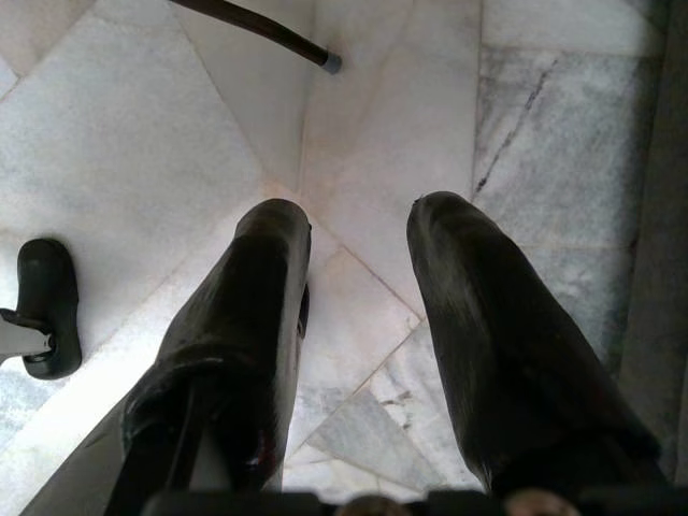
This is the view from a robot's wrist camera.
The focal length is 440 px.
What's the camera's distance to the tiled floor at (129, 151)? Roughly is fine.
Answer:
Looks like 62 cm.
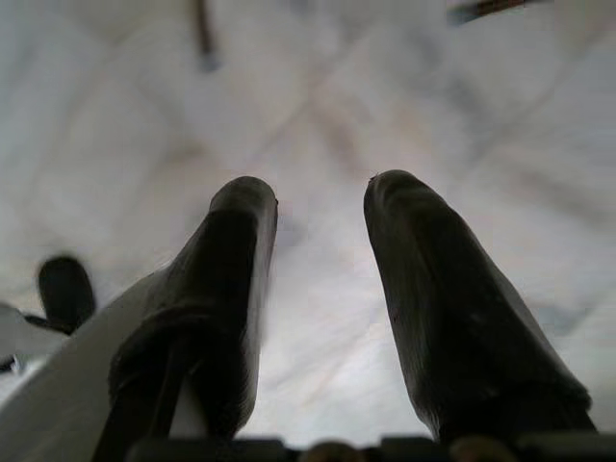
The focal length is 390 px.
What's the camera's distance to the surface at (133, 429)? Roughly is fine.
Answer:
Looks like 7 cm.
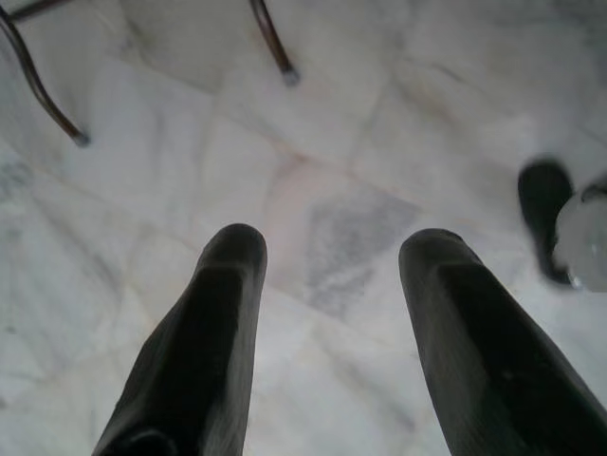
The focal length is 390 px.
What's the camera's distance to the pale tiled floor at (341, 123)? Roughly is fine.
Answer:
Looks like 66 cm.
